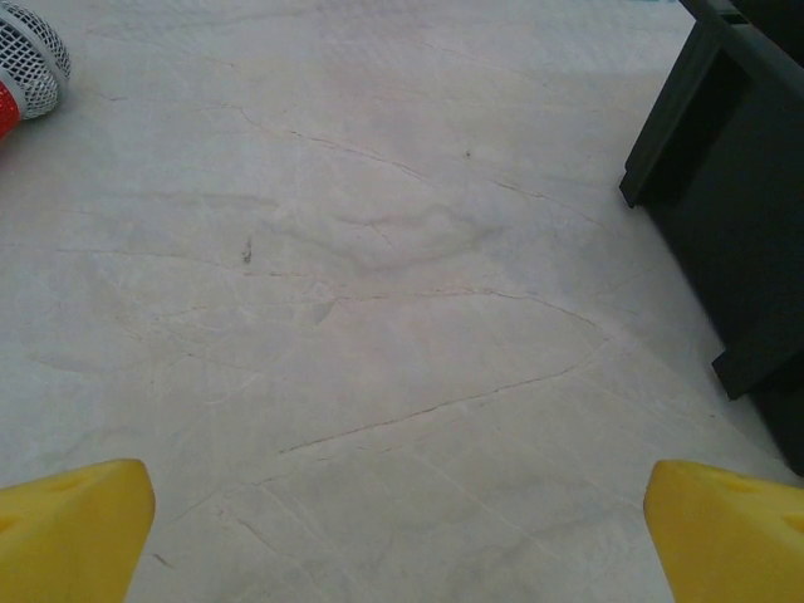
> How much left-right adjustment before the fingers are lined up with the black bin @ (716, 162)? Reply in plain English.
The side-to-side move that centers the gripper on the black bin @ (716, 162) is 11.1 cm to the right.
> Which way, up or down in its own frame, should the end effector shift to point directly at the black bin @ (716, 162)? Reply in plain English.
In the gripper frame, pointing straight at the black bin @ (716, 162) requires the gripper to move up.
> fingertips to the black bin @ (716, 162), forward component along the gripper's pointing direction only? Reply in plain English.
In the pointing direction, the distance still to close between the jaws and the black bin @ (716, 162) is 10.6 cm.
